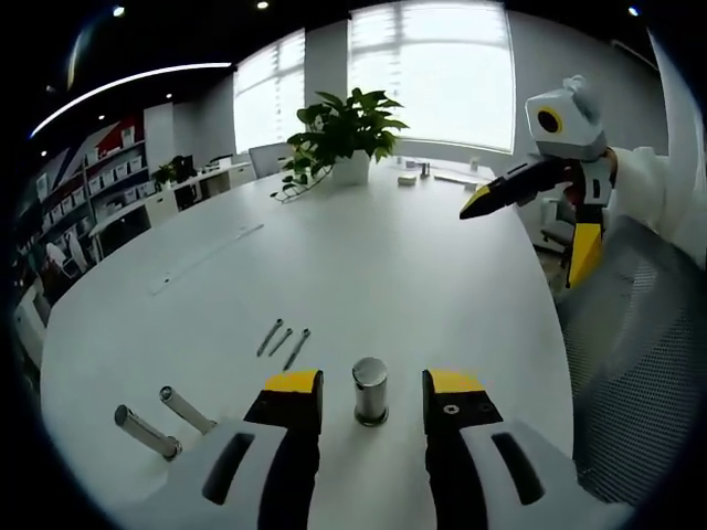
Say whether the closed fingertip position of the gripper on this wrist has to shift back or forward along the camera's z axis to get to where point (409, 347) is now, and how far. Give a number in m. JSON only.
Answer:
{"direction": "forward", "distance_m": 0.096}

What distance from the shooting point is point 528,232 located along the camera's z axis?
1908 millimetres

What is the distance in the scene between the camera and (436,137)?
2.009 m

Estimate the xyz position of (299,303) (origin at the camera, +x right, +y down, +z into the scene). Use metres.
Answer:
(-0.082, 0.040, 0.268)

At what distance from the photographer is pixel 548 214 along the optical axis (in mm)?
1505

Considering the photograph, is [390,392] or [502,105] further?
[502,105]

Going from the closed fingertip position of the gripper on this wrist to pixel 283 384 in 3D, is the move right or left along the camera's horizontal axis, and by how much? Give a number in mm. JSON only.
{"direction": "left", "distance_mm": 40}

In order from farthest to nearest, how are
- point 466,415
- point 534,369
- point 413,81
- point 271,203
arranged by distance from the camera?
point 413,81 > point 271,203 > point 534,369 > point 466,415

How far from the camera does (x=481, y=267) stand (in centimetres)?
32.7

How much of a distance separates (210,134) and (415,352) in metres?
5.466

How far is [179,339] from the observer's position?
203 millimetres

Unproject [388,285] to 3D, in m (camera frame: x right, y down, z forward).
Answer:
(0.025, 0.020, 0.296)

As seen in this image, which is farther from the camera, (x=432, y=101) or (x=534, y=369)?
(x=432, y=101)

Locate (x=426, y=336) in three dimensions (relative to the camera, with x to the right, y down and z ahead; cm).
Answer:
(5.8, 6.6, 22.2)

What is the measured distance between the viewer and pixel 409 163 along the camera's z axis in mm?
1221

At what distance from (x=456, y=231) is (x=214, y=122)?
5.178m

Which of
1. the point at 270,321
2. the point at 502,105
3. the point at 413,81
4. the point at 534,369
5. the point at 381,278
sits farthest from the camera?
the point at 413,81

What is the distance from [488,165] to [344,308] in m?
2.274

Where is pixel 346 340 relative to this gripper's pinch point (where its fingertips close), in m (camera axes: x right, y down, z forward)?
(-0.025, 0.011, 0.105)

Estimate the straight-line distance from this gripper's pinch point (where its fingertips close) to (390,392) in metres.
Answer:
0.071

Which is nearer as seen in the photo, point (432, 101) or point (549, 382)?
point (549, 382)

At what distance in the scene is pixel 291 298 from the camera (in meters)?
0.274

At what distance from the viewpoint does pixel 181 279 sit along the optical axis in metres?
0.309

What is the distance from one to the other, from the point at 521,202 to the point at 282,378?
0.272 meters

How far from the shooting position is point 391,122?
657 mm

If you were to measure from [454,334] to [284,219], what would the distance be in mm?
448

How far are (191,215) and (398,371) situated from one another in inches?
33.71
